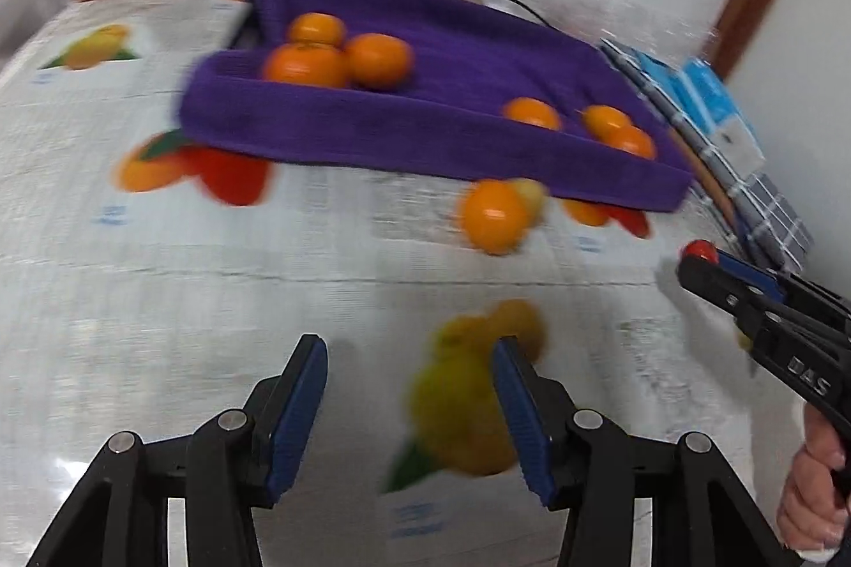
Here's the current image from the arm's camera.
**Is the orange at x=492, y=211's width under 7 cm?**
yes

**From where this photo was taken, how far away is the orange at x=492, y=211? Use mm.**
I'd say 167 mm.

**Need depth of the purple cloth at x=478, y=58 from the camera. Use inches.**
It's about 12.0 in away.

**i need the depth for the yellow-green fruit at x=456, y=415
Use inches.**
The camera is 5.0 in from the yellow-green fruit at x=456, y=415.

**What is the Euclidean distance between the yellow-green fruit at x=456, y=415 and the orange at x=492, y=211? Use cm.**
8.6 cm or so.

